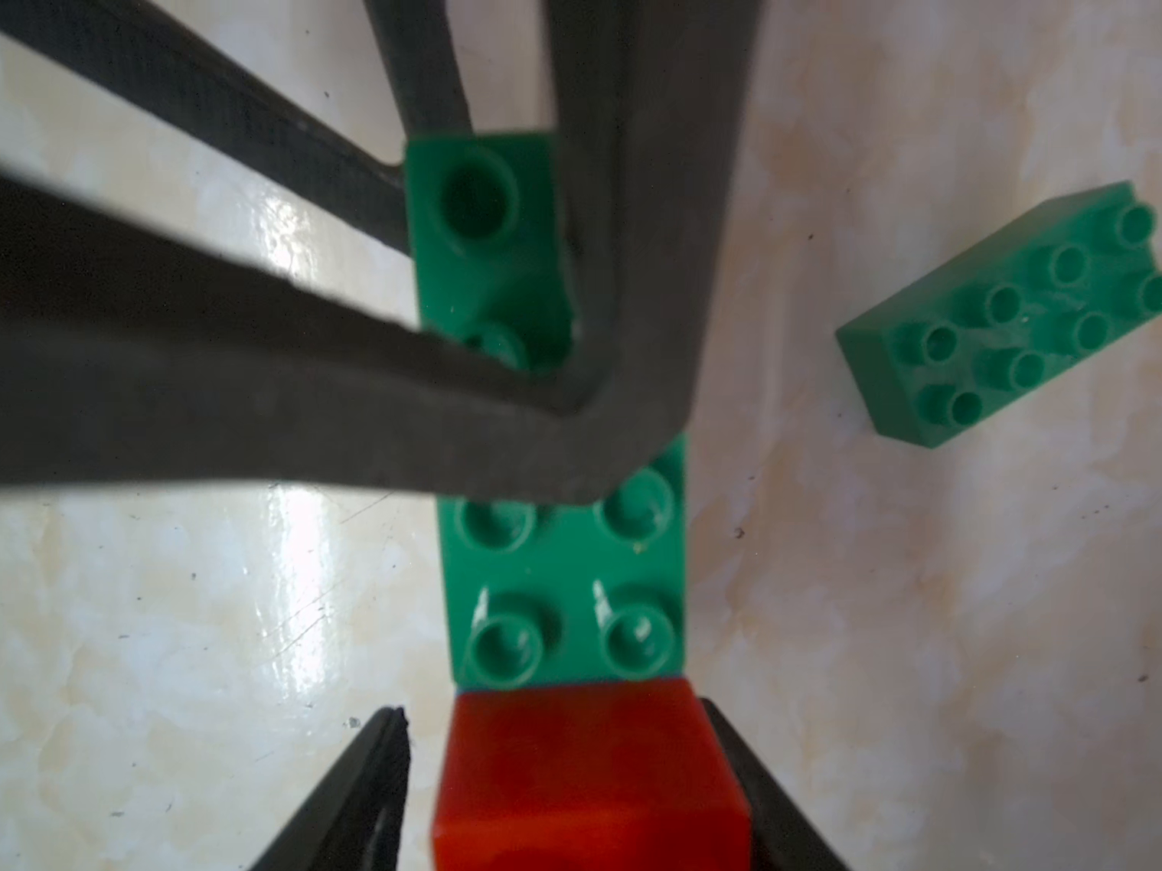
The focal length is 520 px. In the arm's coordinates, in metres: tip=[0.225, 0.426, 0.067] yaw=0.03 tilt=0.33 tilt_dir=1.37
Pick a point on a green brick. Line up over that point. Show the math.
Green brick: pixel (1060, 282)
Spot straight below the gripper: (535, 607)
Gap right in the picture ≈ 0.119 m
Gap up in the picture ≈ 0.082 m
Picture right, in the arm's axes = (cos(yaw), sin(yaw)) = (cos(0.03), sin(0.03)) = (1.000, 0.030)
Picture up, in the arm's axes = (-sin(yaw), cos(yaw)) = (-0.030, 1.000)
Move = gap right * picture right + gap up * picture up = 0.119 * (1.000, 0.030) + 0.082 * (-0.030, 1.000) = (0.117, 0.086) m
New position = tip + move = (0.225, 0.426) + (0.117, 0.086) = (0.342, 0.512) m
Distance to move = sqrt(0.117^2 + 0.086^2) = 0.145 m
Lined up before the move (within 0.02 m)? 0.145 >= 0.02, so no
